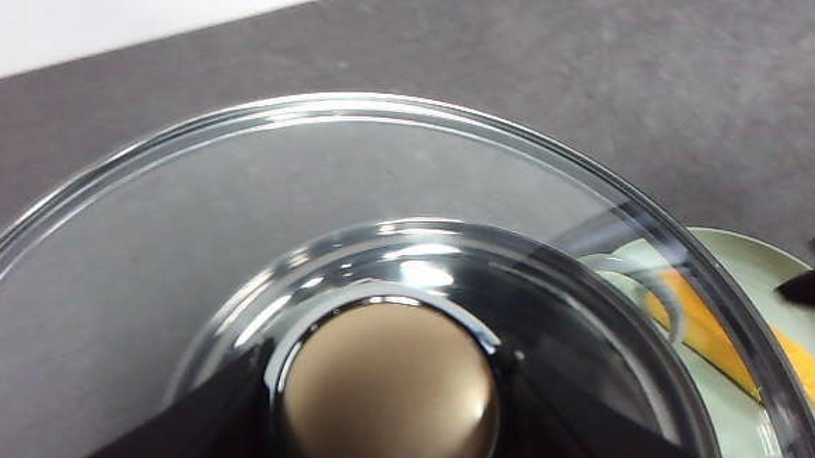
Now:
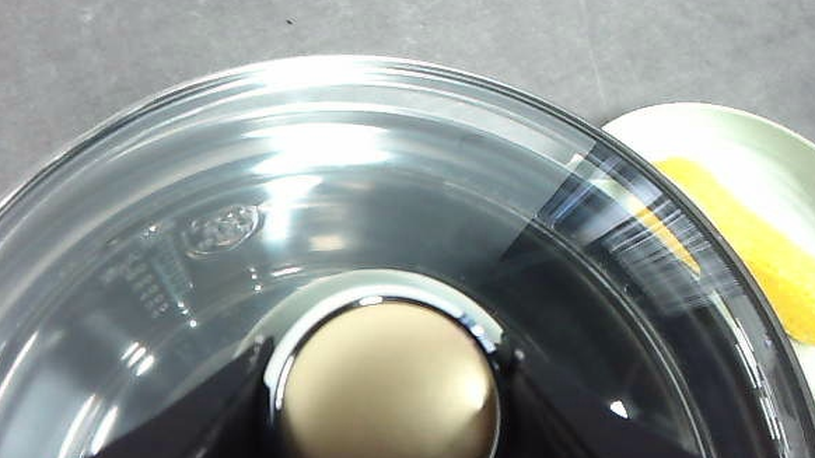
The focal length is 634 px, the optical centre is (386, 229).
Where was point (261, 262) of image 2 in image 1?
hidden
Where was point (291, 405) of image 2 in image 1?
moved
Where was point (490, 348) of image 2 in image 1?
moved
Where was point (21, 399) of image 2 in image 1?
hidden
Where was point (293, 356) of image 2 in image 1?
moved
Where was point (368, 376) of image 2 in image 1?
moved
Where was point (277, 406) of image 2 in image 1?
moved
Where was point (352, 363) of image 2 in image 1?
moved
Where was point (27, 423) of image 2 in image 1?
hidden
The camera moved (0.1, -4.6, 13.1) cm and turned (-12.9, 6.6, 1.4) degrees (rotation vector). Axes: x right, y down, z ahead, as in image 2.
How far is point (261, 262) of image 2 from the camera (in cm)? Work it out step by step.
In image 1: hidden, so can't triangulate
Depth ≈ 19.4 cm
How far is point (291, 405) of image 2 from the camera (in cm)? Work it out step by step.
In image 1: it moved, so can't triangulate
Depth ≈ 10.5 cm
